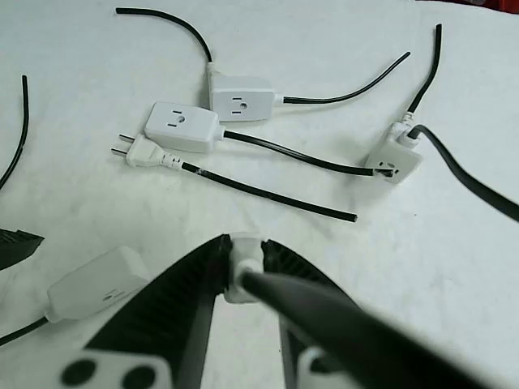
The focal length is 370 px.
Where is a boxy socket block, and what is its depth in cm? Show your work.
Pixel: (182, 125)
Opposite edges: (147, 122), (222, 134)
Size in pixels = sqrt((222 - 147)^2 + (134 - 122)^2) = 76 px
Actual size ≈ 5.5 cm
Distance = focal length * actual size / size in pixels = 370 * 5.5 / 76 = 26.8 cm
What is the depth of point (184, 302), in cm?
9.7
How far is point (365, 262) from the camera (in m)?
0.248
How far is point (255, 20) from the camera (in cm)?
35.1
